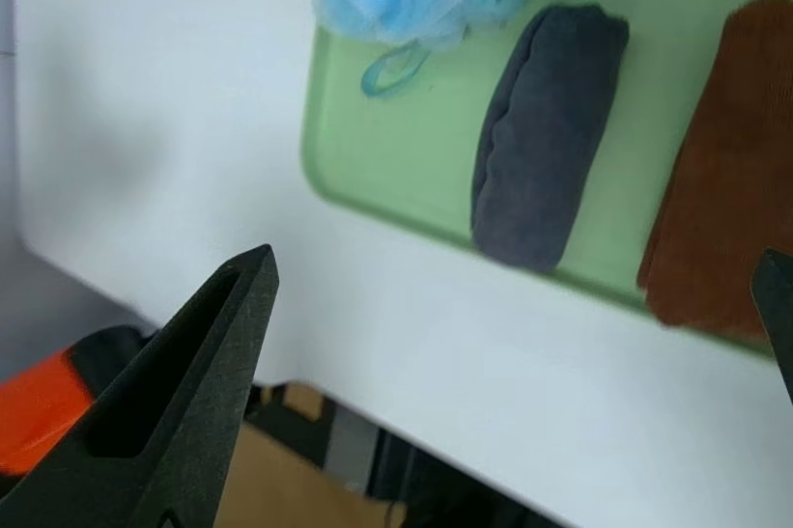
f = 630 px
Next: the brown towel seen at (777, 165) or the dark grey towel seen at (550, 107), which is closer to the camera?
brown towel
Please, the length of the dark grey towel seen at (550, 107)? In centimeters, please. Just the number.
12.5
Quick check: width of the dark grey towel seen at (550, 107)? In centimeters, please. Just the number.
5.8
